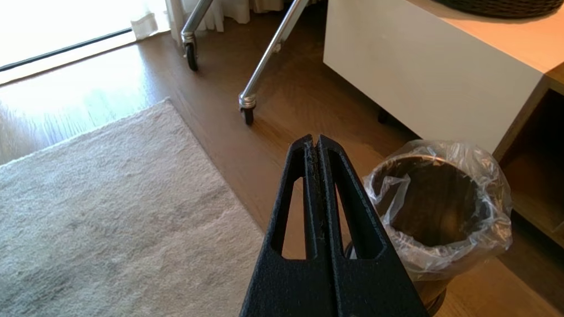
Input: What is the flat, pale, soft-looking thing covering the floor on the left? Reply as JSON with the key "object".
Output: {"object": "rug"}
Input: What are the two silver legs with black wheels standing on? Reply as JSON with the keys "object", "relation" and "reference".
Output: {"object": "silver legs with black wheels", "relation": "on", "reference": "wooden floor"}
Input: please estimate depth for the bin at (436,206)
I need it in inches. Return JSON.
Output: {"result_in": 27.0}
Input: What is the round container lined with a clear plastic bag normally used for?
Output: It is normally used for holding rubbish.
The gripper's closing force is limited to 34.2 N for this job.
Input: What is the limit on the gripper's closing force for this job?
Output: The gripper's closing force is limited to 34.2 N.
